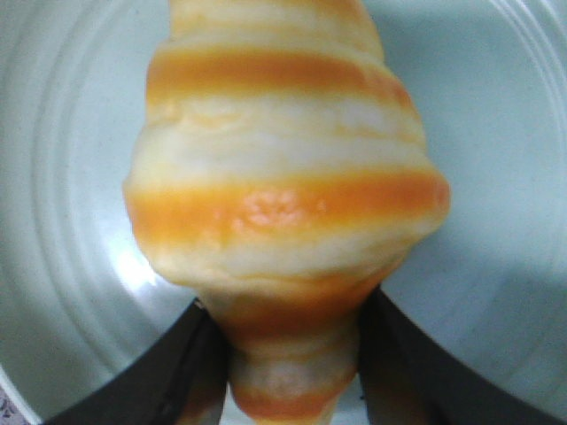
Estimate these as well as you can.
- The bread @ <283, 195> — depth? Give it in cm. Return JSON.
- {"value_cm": 7.8}
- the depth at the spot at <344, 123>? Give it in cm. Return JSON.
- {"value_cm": 8.5}
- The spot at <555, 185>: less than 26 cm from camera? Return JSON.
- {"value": true}
